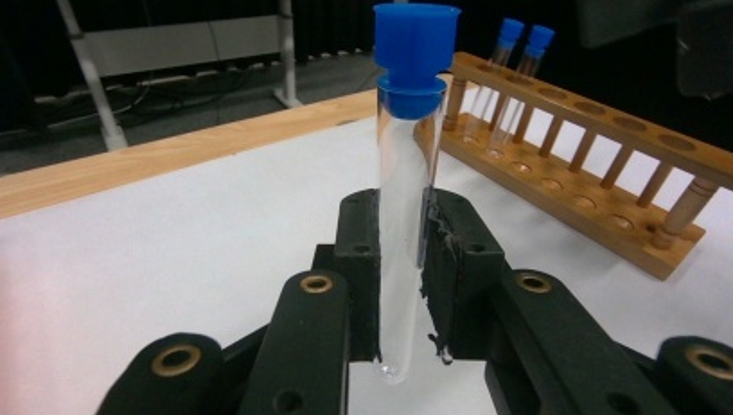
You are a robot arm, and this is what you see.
From the camera, how far is the point at x=184, y=221?
(A) 28.6 cm
(B) 16.3 cm
(C) 50.2 cm
(D) 9.3 cm
Answer: (A) 28.6 cm
Tell me the distance from the camera to the point at x=178, y=130.
(A) 428.2 cm
(B) 263.3 cm
(C) 161.9 cm
Answer: (C) 161.9 cm
Identify whichever of the point at x=383, y=324 and the point at x=74, y=218 lies farther from the camera.
(A) the point at x=74, y=218
(B) the point at x=383, y=324
Answer: (A) the point at x=74, y=218
